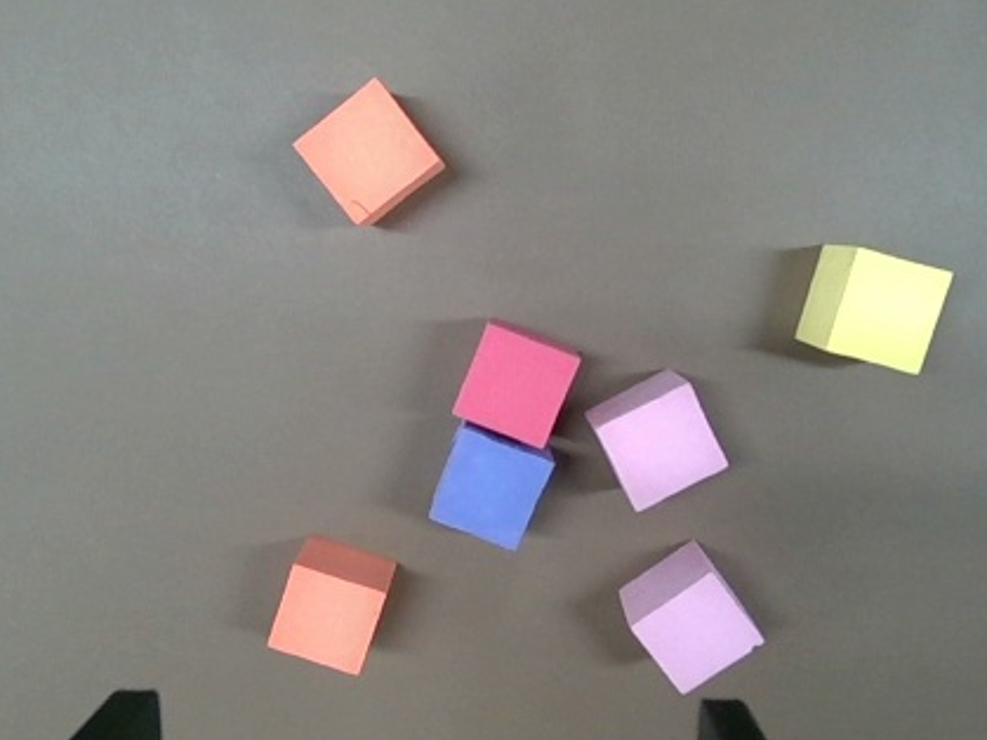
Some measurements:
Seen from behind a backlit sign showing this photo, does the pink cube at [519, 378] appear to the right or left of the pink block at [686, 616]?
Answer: right
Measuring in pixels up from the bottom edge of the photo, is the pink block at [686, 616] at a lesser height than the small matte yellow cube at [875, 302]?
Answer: yes
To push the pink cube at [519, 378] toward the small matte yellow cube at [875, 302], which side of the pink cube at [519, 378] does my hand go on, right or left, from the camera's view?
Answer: left
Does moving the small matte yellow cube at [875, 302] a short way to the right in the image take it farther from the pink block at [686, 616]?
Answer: yes
